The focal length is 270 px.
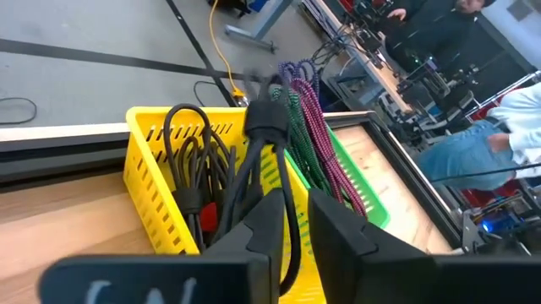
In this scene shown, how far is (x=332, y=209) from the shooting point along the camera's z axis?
0.277 ft

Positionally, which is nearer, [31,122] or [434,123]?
[31,122]

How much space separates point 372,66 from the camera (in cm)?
165.2

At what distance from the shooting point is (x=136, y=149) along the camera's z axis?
14.5 cm

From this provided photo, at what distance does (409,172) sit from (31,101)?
1274 millimetres

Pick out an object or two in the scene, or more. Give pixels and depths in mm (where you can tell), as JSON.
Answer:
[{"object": "green basket", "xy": [368, 203], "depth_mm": 298}, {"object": "yellow basket", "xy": [152, 190], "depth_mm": 143}, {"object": "coiled black USB cable", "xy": [267, 126]}]

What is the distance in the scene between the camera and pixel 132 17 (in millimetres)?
1671

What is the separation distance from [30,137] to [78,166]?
0.028 metres

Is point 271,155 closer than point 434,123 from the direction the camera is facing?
Yes

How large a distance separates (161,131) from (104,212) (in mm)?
60

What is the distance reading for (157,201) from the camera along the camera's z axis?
0.141m

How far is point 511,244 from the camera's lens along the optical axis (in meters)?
0.503

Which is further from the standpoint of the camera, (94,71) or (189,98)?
(189,98)

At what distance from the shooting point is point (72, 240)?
14.6cm

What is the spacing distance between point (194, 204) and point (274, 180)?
0.076m

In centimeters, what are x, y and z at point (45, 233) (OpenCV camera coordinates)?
(-11.8, 4.1, 14.1)

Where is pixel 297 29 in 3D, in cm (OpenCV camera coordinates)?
(34.1, -169.1, 369.6)

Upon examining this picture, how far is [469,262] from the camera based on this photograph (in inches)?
1.39
